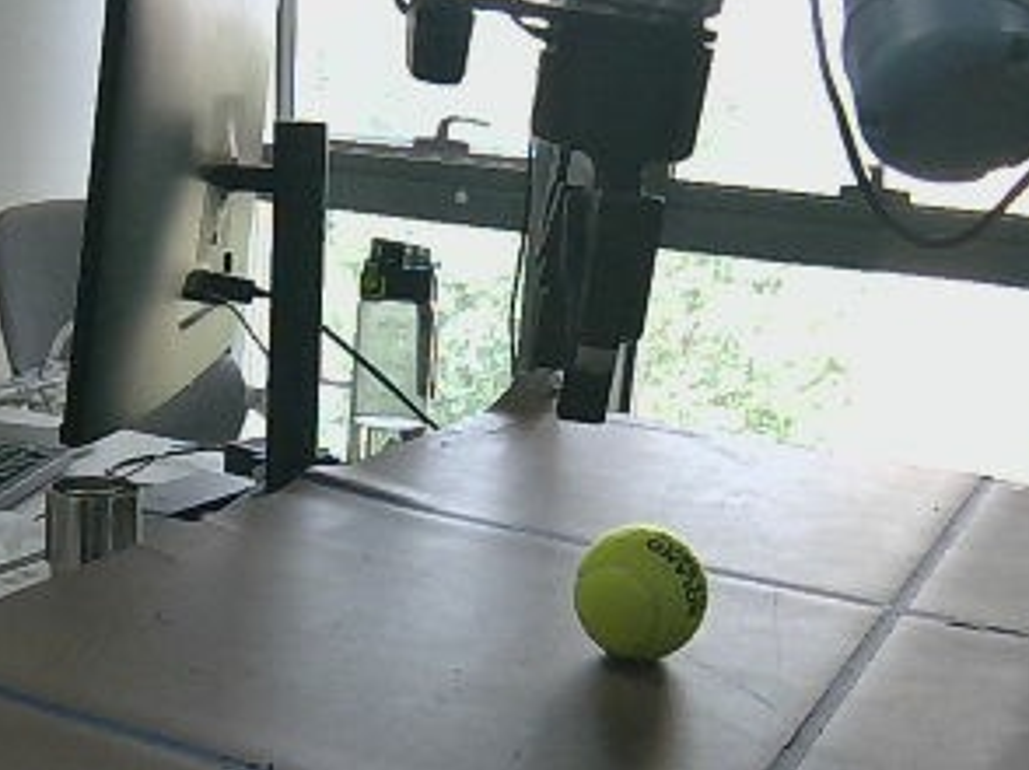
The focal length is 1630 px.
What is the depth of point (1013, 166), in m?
0.618
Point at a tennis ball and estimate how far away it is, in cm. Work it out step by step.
Location: (642, 582)
Edge pixels: (640, 526), (640, 659)
Size in pixels = 659 - 526 = 133 px
Real size ≈ 6.6 cm
Distance = focal length · real size / size in pixels = 1630 · 6.6 / 133 = 80.9 cm
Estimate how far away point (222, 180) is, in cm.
122.7
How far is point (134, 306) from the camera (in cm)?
106.7
